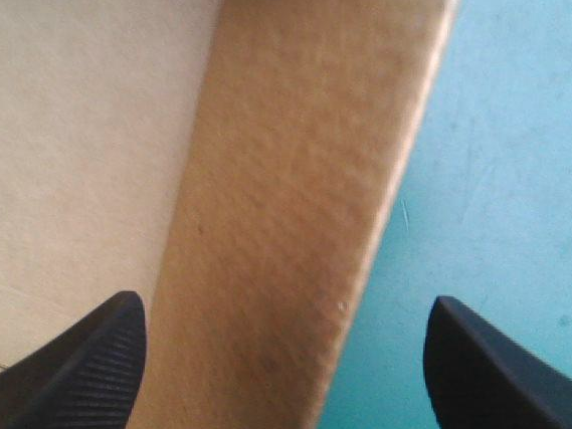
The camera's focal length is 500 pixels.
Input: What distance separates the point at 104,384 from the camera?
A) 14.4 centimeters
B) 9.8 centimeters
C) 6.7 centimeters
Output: B
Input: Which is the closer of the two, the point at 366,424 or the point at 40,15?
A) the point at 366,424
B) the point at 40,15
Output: B
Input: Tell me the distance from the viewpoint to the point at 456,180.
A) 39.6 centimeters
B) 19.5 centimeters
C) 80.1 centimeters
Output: B
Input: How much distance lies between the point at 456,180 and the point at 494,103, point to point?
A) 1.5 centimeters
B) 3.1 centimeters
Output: B
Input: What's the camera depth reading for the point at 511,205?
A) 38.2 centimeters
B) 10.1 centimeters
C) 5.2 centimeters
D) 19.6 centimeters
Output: D
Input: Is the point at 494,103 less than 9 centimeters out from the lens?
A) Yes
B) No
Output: B
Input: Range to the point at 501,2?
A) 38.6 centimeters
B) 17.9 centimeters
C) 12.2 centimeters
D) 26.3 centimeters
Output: B
